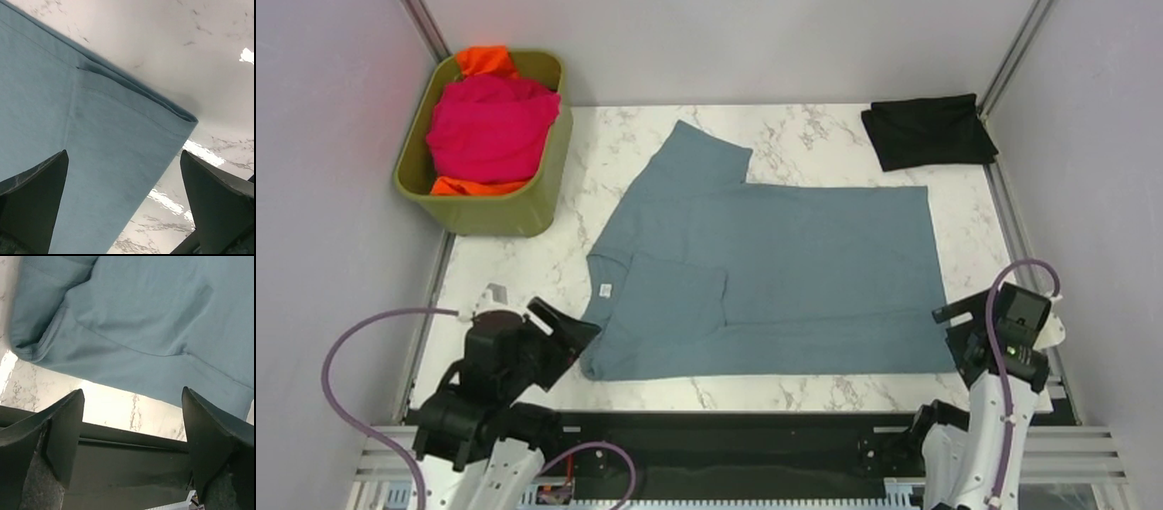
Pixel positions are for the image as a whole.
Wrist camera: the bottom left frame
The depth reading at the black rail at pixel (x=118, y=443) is 0.356 m.
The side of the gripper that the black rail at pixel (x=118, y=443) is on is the left.
